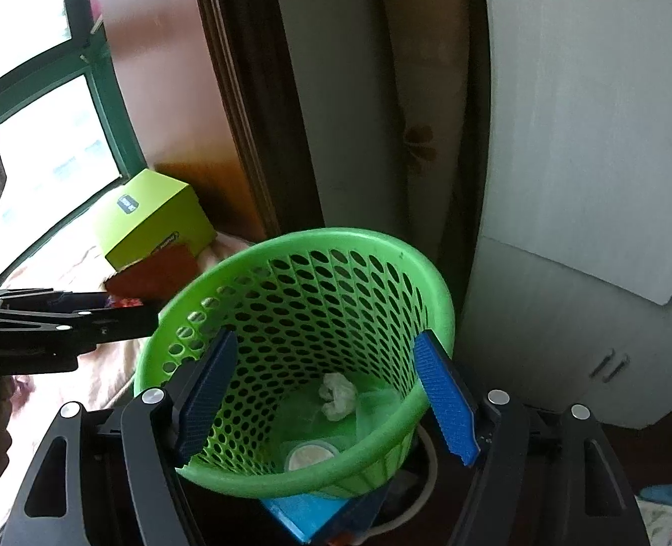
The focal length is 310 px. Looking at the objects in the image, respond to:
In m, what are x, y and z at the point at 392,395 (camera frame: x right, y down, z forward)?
(0.077, 0.167, 0.393)

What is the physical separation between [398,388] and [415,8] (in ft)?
1.799

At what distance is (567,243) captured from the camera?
34.8cm

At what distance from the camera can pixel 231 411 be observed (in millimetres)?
321

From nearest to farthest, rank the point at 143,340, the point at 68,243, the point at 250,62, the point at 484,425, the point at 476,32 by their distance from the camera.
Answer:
the point at 484,425, the point at 250,62, the point at 143,340, the point at 476,32, the point at 68,243

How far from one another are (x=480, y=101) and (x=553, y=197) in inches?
8.38

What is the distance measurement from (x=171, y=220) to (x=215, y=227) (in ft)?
0.327

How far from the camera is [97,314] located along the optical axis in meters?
0.123

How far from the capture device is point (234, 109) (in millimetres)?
258

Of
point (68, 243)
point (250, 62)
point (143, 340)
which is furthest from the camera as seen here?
point (68, 243)

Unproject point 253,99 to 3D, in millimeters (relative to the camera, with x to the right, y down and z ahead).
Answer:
(-81, -170, 262)

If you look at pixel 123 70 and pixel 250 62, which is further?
pixel 123 70

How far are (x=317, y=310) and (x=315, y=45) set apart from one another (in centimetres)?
33.2

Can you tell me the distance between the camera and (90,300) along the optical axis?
169mm

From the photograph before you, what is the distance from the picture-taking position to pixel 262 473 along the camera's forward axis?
0.916 ft

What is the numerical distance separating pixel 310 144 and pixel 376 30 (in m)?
0.256

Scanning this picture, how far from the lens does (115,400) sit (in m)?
0.239

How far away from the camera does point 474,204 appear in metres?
0.560

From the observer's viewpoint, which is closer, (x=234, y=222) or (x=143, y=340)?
(x=143, y=340)

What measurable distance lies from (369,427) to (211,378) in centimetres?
33.7

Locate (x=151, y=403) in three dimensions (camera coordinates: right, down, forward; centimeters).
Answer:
(-5.0, 3.7, 6.9)

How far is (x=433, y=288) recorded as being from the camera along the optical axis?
0.221 m

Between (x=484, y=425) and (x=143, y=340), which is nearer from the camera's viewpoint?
(x=484, y=425)
